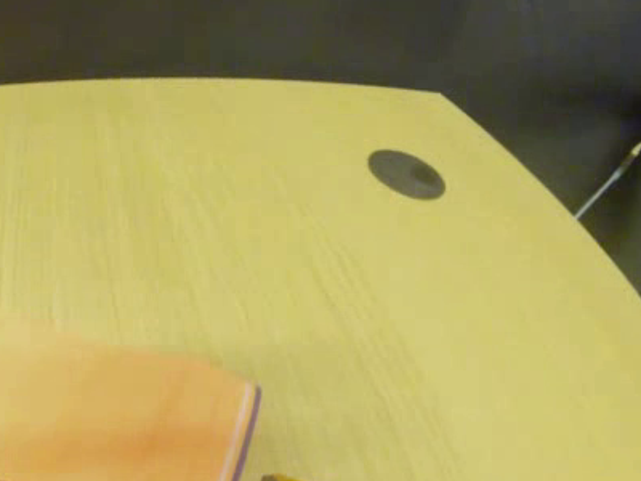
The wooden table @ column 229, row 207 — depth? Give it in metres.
0.250 m

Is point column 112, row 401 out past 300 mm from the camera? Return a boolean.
false

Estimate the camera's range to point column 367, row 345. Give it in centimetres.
20.9 cm

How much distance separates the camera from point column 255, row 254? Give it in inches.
9.0 in

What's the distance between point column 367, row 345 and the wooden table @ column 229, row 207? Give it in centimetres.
10.2 cm

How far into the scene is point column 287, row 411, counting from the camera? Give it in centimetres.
17.3 cm

